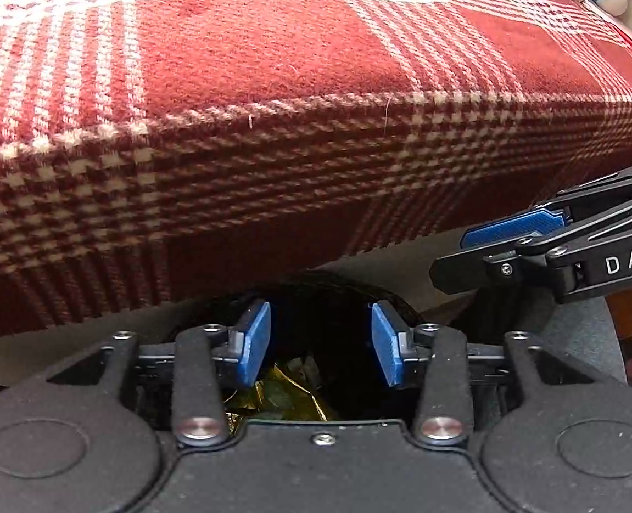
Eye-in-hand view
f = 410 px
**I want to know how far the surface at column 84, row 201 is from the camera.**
15 cm from the camera.

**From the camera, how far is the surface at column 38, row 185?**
It's about 13 cm away.

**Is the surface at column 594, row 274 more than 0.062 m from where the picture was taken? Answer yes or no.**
yes

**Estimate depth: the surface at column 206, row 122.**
The camera is 15 cm from the surface at column 206, row 122.

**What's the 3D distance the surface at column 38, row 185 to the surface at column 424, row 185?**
That's roughly 21 cm.

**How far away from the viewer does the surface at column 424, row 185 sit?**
About 24 cm.

